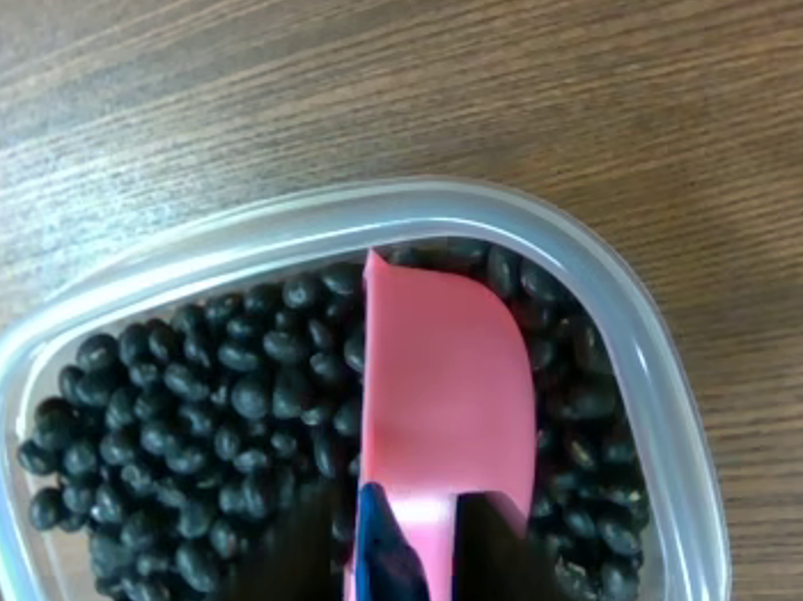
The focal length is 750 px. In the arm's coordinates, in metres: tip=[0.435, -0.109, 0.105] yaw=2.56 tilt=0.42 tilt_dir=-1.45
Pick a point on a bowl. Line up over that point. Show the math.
Bowl: pixel (269, 239)
Going straight down, the gripper lands at: (520, 335)
Offset right in the image ≈ -0.040 m
Offset up in the image ≈ 0.031 m
Image right, in the arm's axes = (cos(yaw), sin(yaw)) = (cos(2.56), sin(2.56)) = (-0.836, 0.549)
Image up, in the arm's axes = (-sin(yaw), cos(yaw)) = (-0.549, -0.836)
Move = offset right × image right + offset up × image up = -0.040 × (-0.836, 0.549) + 0.031 × (-0.549, -0.836) = (0.016, -0.048) m
Target = tip + move = (0.435, -0.109) + (0.016, -0.048) = (0.451, -0.157) m
Distance to move = √(0.016² + (-0.048)²) = 0.051 m
Already lined up (within 0.02 m)? 0.051 ≥ 0.02, so no
